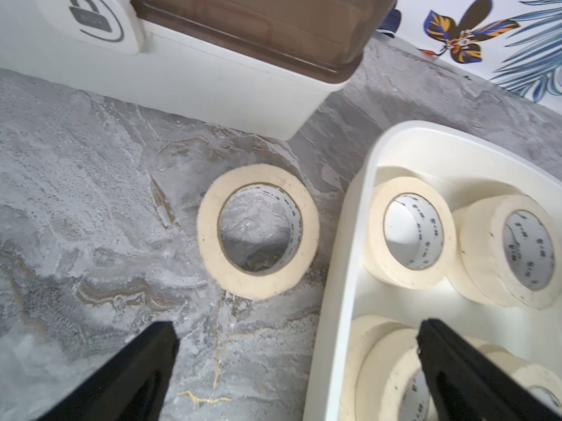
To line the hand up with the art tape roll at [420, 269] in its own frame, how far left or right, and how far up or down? 134 millimetres to the right, then 118 millimetres down
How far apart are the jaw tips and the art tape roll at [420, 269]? 238 millimetres
